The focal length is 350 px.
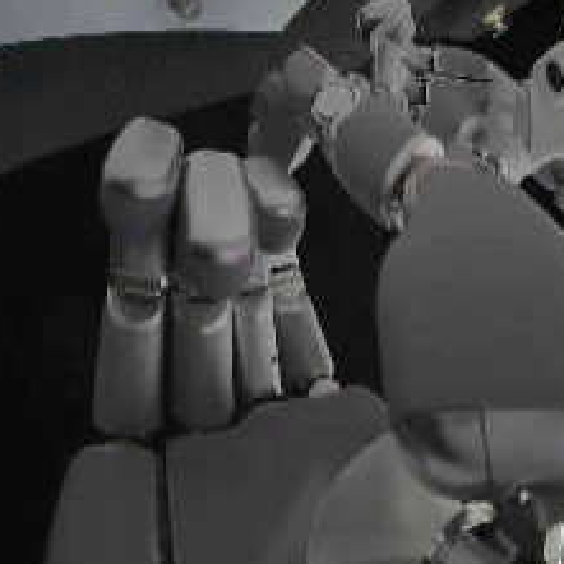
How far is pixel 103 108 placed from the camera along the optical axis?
260 mm

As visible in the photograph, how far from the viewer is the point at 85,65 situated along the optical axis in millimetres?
195

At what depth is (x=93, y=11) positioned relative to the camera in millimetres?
155

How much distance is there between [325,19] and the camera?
356 millimetres

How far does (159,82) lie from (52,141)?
10.3cm

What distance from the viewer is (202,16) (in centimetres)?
22.3

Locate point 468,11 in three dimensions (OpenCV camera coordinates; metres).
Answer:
(0.696, -0.809, 1.002)

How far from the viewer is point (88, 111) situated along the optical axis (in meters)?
0.25

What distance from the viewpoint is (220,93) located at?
1.280 feet

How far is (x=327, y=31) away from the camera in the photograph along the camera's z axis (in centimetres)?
39.9

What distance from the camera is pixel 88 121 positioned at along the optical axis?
260 mm

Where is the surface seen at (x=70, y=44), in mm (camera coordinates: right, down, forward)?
(-134, -106, 169)

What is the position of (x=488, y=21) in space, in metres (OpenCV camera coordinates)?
(0.912, -0.912, 1.159)
